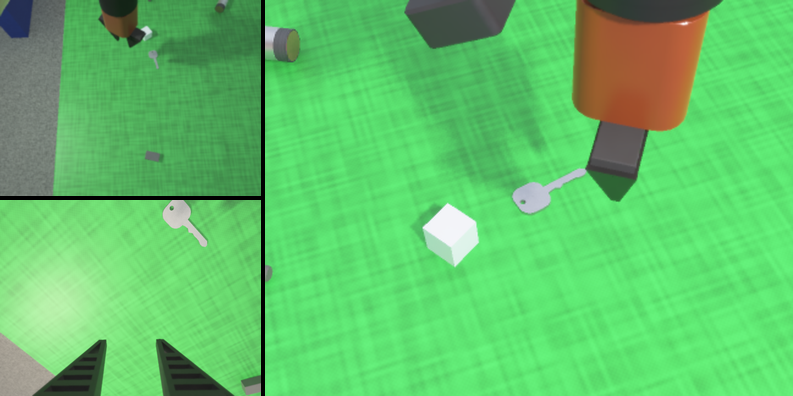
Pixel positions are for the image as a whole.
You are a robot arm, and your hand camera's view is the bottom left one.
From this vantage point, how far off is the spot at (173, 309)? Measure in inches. approx. 8.9 inches
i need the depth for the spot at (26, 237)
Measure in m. approx. 0.186 meters
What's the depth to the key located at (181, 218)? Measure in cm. approx. 17.8 centimeters
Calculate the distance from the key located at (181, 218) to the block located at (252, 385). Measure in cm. approx. 25.3 centimeters
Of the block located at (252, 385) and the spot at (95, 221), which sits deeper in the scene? the block located at (252, 385)
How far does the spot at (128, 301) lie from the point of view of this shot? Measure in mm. approx. 219 millimeters
